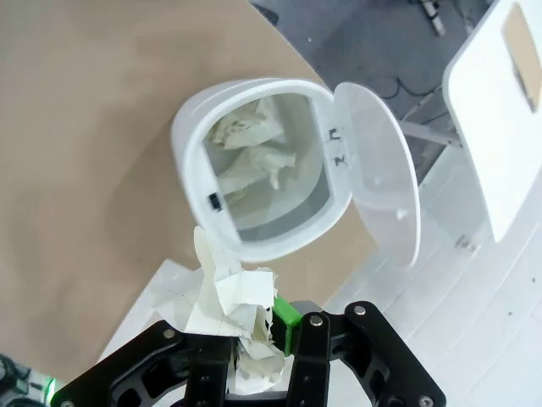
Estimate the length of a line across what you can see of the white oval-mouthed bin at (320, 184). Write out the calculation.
Physical span ≈ 13.6 cm
Opposite edges: (293, 251), (298, 79)
Apparent span = sqrt((298 - 293)^2 + (251 - 79)^2) = 172 px
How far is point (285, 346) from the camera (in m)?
0.11
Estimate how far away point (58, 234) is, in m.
0.29
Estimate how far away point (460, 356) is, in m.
1.01
